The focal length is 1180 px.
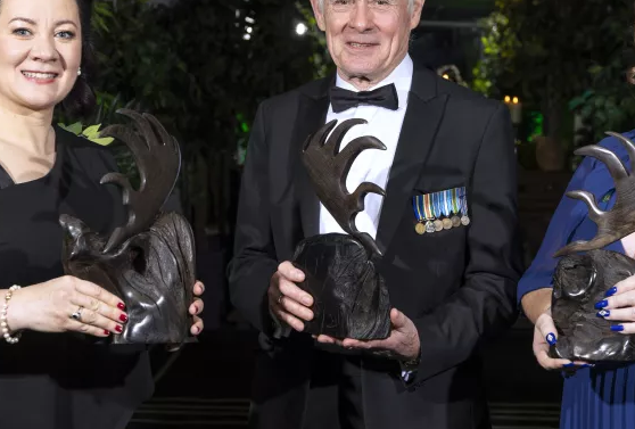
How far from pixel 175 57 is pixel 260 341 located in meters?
4.98

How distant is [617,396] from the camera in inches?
72.1

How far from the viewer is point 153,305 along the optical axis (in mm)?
1621

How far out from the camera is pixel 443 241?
6.40ft

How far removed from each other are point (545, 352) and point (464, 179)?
14.2 inches

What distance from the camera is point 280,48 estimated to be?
8.08 meters

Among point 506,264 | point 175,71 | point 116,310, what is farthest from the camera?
point 175,71

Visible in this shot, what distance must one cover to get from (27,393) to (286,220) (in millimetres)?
514

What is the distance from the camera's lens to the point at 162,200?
5.49 ft

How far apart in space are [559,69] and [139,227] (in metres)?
6.82

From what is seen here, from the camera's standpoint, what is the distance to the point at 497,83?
28.0ft

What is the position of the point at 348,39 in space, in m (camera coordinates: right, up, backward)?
(0.05, 0.29, -1.97)

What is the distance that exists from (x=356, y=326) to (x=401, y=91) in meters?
0.47

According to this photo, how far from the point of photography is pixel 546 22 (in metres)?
8.22

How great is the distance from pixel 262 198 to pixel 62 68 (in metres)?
0.44

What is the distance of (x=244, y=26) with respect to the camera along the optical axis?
7.99 m

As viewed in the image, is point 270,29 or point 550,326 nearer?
point 550,326

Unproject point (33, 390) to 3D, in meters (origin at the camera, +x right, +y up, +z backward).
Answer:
(-0.43, -0.26, -1.79)

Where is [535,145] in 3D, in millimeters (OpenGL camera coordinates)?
(1557, 496, -8358)

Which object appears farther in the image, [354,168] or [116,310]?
[354,168]

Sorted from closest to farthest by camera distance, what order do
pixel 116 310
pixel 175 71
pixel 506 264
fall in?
pixel 116 310
pixel 506 264
pixel 175 71

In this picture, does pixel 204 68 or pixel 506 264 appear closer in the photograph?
pixel 506 264

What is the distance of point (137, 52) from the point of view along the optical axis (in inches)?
258
